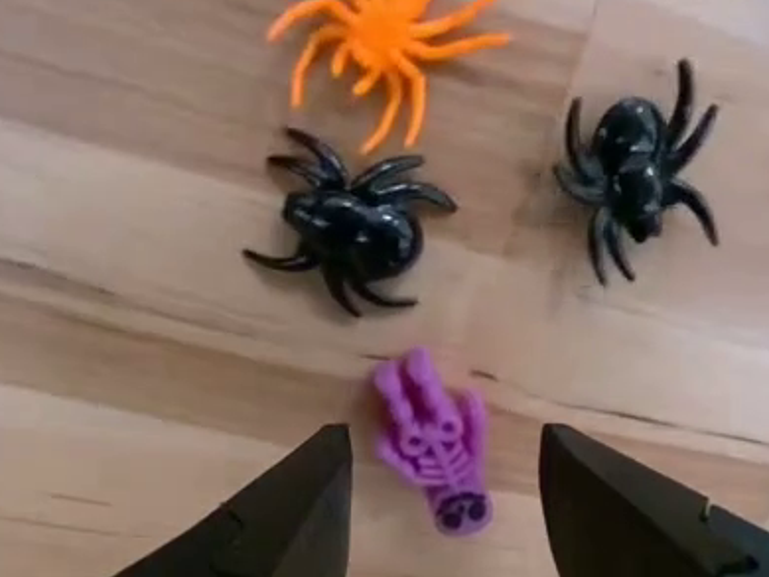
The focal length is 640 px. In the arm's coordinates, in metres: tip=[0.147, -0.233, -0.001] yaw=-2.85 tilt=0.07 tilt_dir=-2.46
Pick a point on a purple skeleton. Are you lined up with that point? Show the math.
Purple skeleton: at (432, 444)
Spot straight below the gripper: (453, 438)
Offset right in the image ≈ -0.003 m
Offset up in the image ≈ -0.001 m
Image right, in the arm's axes = (cos(yaw), sin(yaw)) = (cos(-2.85), sin(-2.85)) = (-0.958, -0.287)
Image up, in the arm's axes = (-sin(yaw), cos(yaw)) = (0.287, -0.958)
Move = offset right · image right + offset up · image up = -0.003 · (-0.958, -0.287) + (-0.001) · (0.287, -0.958) = (0.003, 0.002) m
New position = tip + move = (0.147, -0.233) + (0.003, 0.002) = (0.150, -0.231) m
Distance to move = √(0.003² + 0.002²) = 0.004 m
Lined up (within 0.02 m)? 0.004 < 0.02, so yes
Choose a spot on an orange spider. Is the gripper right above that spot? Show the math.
Orange spider: at (383, 40)
Spot straight below the gripper: (453, 438)
Offset right in the image ≈ -0.012 m
Offset up in the image ≈ 0.063 m
Image right, in the arm's axes = (cos(yaw), sin(yaw)) = (cos(-2.85), sin(-2.85)) = (-0.958, -0.287)
Image up, in the arm's axes = (-sin(yaw), cos(yaw)) = (0.287, -0.958)
Move = offset right · image right + offset up · image up = -0.012 · (-0.958, -0.287) + 0.063 · (0.287, -0.958) = (0.030, -0.057) m
New position = tip + move = (0.147, -0.233) + (0.030, -0.057) = (0.177, -0.290) m
Distance to move = √(0.030² + (-0.057)²) = 0.064 m
Lined up (within 0.02 m)? 0.064 ≥ 0.02, so no
